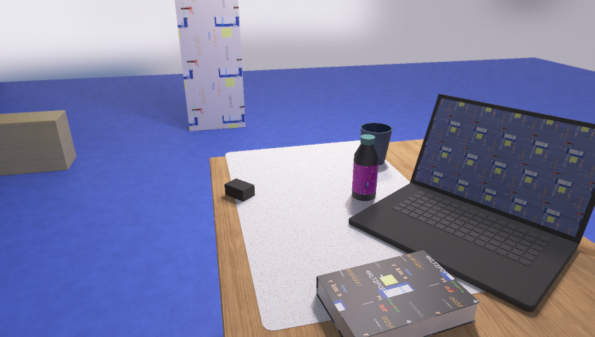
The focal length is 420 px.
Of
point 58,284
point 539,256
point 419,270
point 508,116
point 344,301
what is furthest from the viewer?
point 58,284

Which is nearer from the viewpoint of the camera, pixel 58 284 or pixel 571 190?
pixel 571 190

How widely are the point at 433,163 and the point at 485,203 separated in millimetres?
139

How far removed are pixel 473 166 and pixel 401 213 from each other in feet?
0.61

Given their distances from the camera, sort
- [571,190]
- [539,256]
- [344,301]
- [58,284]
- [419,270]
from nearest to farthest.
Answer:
[344,301]
[419,270]
[539,256]
[571,190]
[58,284]

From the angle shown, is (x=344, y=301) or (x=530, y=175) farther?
(x=530, y=175)

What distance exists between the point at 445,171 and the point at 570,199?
23.5 centimetres

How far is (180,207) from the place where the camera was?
6.886 feet

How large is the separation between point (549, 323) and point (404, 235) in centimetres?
25.5

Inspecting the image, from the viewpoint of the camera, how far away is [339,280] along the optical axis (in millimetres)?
612

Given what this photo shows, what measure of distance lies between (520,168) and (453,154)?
0.443 feet

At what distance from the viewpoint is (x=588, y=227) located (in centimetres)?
192.1

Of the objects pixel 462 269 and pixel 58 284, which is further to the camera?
pixel 58 284

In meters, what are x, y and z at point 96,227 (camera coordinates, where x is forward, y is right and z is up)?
(1.934, -0.935, -0.273)

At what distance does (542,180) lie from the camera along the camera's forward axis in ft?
2.55

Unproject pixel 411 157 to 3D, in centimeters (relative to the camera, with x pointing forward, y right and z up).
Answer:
(112.1, 30.8, 2.9)

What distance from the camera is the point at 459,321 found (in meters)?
0.57

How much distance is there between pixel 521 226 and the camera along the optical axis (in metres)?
0.79

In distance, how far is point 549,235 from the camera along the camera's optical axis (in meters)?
0.76

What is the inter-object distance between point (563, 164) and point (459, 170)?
0.617ft

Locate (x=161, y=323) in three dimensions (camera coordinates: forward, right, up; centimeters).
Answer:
(139.3, -45.7, -51.8)

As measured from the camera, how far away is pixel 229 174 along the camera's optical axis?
102.5 centimetres

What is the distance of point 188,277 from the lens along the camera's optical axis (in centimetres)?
160.6
